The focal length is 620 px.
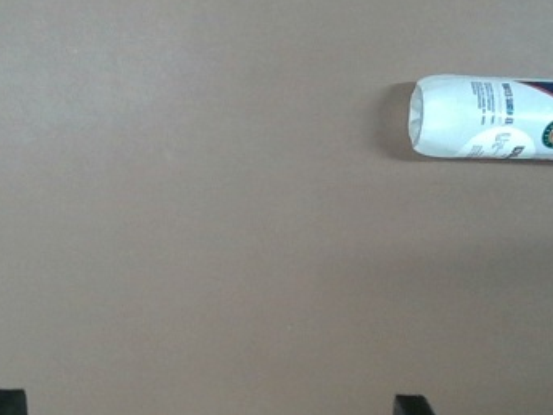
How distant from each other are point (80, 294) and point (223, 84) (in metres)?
0.261

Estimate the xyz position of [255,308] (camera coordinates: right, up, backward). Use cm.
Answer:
(-2.2, -10.4, -64.2)

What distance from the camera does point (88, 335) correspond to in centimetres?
64.4

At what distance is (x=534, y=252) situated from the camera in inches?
25.05

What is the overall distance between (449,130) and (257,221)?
20.5 centimetres

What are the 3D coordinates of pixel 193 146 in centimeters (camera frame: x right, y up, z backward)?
(-8.3, 6.1, -61.7)

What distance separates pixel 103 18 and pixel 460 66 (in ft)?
1.159

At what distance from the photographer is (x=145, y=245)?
2.070 feet

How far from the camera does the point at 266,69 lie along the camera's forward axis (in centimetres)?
60.8

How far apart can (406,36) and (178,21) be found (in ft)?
0.729

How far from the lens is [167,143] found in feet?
2.023

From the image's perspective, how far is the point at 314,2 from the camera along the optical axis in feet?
1.968

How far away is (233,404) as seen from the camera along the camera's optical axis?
0.656 m

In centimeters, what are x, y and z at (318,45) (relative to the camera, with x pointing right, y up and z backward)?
(4.0, 15.8, -60.6)

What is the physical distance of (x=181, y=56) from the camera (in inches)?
23.83

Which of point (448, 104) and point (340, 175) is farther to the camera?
point (340, 175)

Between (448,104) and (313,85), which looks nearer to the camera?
(448,104)

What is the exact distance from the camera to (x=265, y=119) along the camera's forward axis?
615 millimetres

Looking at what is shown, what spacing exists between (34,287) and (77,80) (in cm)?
21.8

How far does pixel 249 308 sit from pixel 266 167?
0.146 m

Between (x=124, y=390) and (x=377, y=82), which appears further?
(x=124, y=390)

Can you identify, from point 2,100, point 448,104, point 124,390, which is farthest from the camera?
point 124,390

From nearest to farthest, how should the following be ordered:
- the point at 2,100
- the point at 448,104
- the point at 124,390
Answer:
1. the point at 448,104
2. the point at 2,100
3. the point at 124,390
